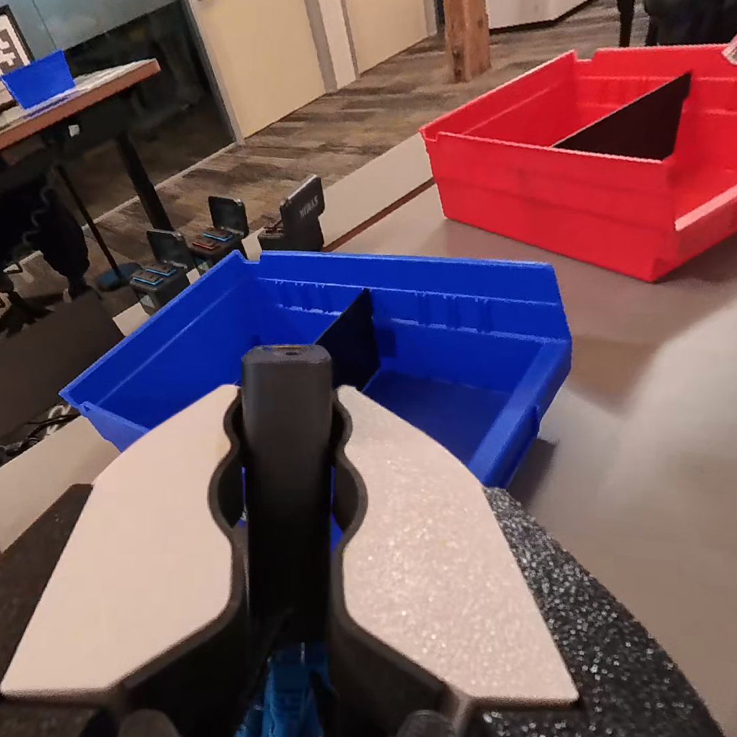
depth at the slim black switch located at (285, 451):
0.102 metres
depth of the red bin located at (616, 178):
0.464 metres
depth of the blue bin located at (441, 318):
0.421 metres
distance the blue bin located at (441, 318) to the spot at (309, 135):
3.818 metres
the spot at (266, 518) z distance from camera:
0.101 metres
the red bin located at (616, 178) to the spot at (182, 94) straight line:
4.161 metres
